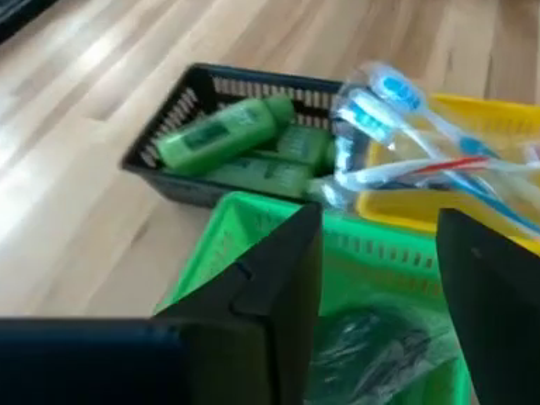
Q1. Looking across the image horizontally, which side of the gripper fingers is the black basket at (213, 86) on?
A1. left

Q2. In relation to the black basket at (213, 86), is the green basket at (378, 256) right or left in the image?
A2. right

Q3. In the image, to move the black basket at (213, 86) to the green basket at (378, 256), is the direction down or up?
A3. down

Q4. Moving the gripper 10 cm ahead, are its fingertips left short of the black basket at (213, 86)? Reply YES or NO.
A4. YES

